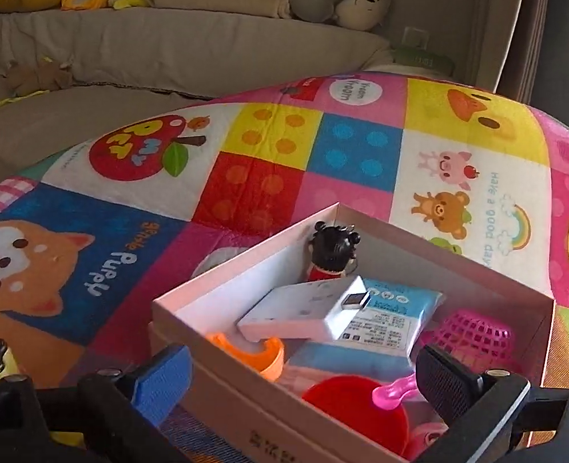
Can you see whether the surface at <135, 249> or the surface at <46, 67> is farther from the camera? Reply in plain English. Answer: the surface at <46, 67>
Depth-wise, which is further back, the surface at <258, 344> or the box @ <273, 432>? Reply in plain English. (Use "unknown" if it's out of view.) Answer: The surface at <258, 344> is further.
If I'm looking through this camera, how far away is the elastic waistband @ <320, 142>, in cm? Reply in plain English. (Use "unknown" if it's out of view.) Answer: unknown
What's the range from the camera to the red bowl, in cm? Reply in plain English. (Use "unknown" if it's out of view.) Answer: Around 20.5 centimeters.
